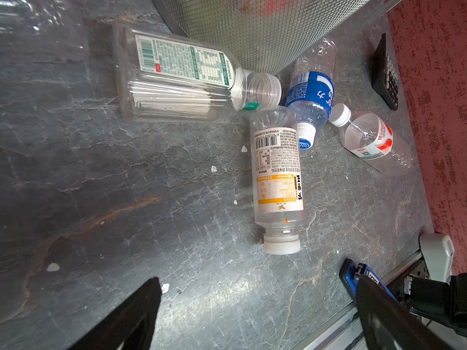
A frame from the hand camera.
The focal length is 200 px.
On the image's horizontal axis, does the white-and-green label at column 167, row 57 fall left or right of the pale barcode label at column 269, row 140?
left
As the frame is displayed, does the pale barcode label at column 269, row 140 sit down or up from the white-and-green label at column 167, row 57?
down
